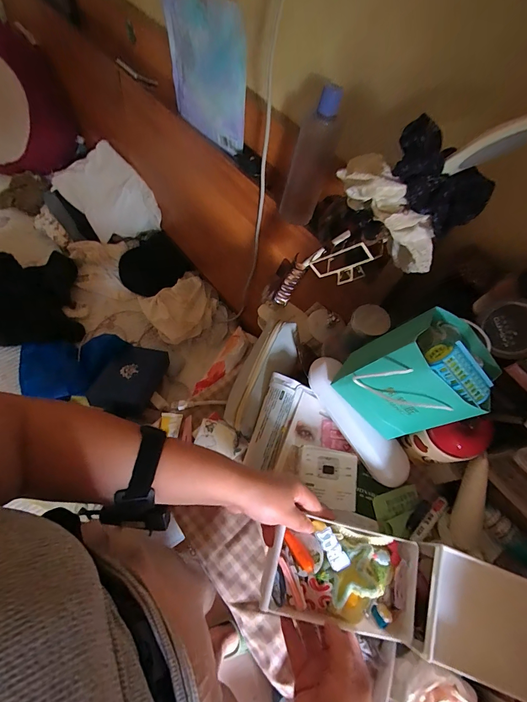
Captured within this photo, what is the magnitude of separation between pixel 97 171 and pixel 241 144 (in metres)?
0.59

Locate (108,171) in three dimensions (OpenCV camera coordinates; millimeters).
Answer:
(-476, -554, 1028)

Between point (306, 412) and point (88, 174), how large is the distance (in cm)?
105.3

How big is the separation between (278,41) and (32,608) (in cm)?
74.7

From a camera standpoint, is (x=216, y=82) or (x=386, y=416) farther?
(x=216, y=82)

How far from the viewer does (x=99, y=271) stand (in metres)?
1.01

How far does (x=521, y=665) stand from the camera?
1.189 ft

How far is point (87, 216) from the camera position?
41.02 inches

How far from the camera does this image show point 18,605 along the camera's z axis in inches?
6.33

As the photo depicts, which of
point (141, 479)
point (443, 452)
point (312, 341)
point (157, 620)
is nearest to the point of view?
point (157, 620)

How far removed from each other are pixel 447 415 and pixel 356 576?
20.8 centimetres

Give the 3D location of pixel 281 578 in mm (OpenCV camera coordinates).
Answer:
(20, 249, 365)

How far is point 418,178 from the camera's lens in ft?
1.15

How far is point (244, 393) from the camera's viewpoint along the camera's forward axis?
19.97 inches

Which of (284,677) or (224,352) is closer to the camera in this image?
(284,677)

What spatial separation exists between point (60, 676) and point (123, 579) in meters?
0.13

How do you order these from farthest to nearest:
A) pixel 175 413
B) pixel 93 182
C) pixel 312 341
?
pixel 93 182 > pixel 312 341 > pixel 175 413

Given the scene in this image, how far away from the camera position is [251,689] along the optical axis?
94.4 centimetres

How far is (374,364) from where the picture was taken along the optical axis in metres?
0.39

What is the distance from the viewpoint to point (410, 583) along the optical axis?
1.265ft

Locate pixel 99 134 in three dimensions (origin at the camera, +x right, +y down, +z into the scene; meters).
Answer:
(-0.544, -0.718, 1.108)

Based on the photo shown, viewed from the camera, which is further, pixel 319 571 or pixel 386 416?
pixel 386 416

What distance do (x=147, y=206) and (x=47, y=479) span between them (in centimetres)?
93.3
